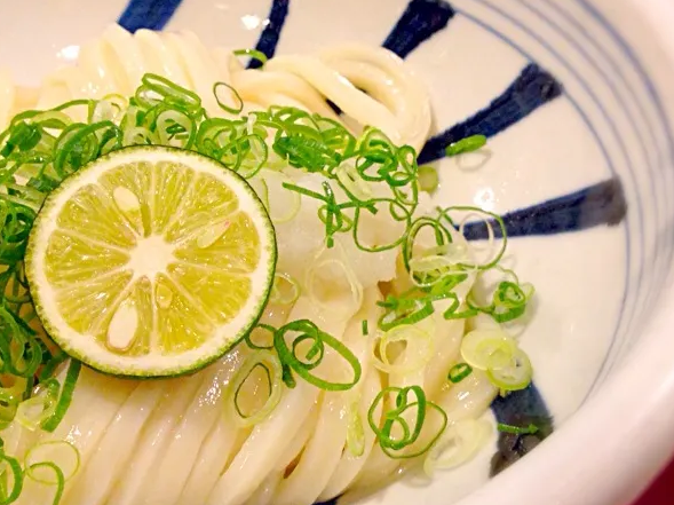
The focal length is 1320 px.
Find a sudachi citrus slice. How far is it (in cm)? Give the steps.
Pixel: (151, 262)
Endpoints: (30, 290), (275, 233)
Size in pixels = √((275 - 30)² + (290 - 233)²) = 252 px
Physical size ≈ 3.8 cm
Distance = focal length · physical size / size in pixels = 1320 · 3.8 / 252 = 19.9 cm
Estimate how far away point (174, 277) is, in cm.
19.9
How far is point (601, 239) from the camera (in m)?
0.224
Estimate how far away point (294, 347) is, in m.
0.209
